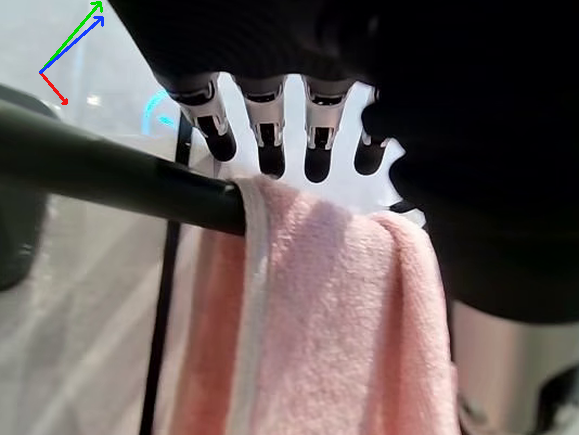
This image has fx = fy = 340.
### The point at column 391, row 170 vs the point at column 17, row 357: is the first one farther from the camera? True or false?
False.

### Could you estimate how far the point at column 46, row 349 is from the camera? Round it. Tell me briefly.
I'd estimate 12 cm.

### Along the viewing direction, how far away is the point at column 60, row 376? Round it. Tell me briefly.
I'd estimate 12 cm.

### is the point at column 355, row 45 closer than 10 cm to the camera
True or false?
True.

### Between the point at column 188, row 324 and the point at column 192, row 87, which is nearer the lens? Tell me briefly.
That would be the point at column 192, row 87.

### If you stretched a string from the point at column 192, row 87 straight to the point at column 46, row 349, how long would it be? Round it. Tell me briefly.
Straight line: 10 cm.

